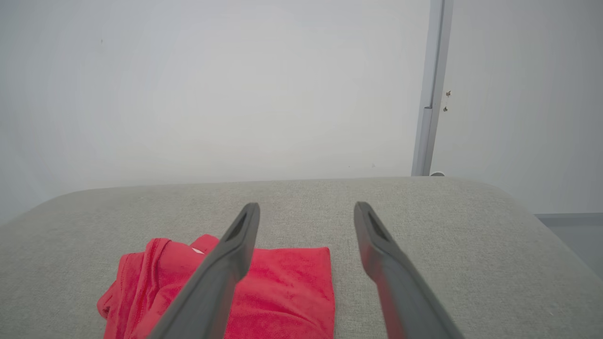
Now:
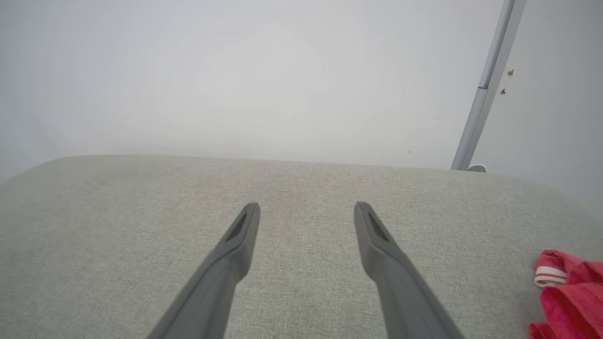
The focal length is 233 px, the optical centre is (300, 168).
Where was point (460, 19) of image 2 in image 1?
[399, 55]
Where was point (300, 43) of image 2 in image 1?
[274, 82]
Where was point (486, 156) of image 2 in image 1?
[443, 164]
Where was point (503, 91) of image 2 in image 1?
[445, 109]
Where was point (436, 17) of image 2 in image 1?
[380, 55]
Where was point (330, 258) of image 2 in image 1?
[295, 246]
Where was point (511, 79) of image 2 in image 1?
[449, 98]
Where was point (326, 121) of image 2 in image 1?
[302, 144]
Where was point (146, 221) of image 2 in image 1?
[151, 233]
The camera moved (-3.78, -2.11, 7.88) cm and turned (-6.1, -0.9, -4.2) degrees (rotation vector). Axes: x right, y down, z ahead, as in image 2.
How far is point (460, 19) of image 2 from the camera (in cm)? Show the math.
Match in image 1: (399, 55)
Lens distortion: too large to triangulate
Depth by eye ≈ 39.9 cm
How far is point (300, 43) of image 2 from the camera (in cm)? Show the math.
Match in image 1: (274, 82)
Lens distortion: small
With the camera's turn undone = (274, 82) rotated by (6.1, 0.9, 4.2) degrees = (284, 51)
Disparity in x = 284 - 300 = -16 px
Pixels from centre = 284 - 300 = -16 px
Depth = (focal length × move right - pixels from centre × move ahead) / disparity = (233 × (-3.78) - (-16) × 7.88) / (-16) = (-880.74 - (-126.08)) / (-16) = -754.66 / (-16) = 47.2 cm
